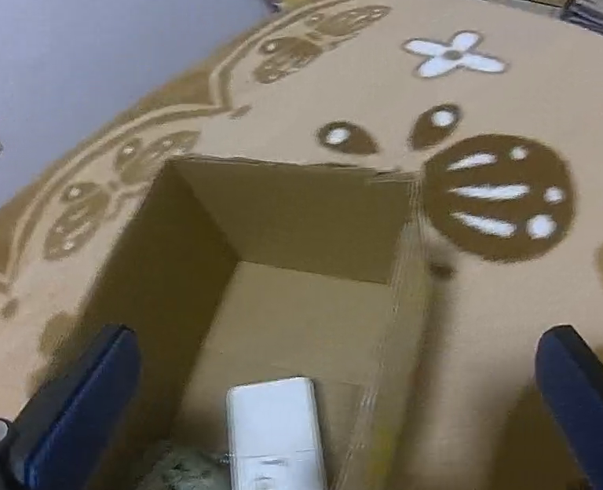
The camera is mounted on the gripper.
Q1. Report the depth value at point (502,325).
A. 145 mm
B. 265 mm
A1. B. 265 mm

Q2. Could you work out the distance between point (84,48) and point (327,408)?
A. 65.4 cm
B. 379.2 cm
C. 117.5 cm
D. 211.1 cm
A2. C. 117.5 cm

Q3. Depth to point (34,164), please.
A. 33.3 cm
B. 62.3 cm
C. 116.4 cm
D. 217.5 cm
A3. C. 116.4 cm

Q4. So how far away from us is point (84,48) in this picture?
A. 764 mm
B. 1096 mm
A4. B. 1096 mm

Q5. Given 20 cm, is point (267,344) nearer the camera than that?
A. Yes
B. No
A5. B. No

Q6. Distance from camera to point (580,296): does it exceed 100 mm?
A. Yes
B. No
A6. A. Yes

